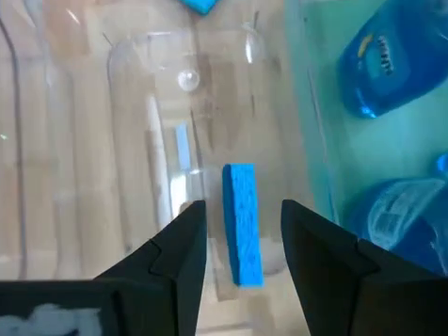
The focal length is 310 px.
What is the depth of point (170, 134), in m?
0.27
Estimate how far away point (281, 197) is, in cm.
26.5
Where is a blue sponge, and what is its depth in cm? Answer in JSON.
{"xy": [240, 212], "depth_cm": 15.9}
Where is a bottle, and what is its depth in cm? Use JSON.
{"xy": [406, 49], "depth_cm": 17.8}
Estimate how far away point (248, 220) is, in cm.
15.9
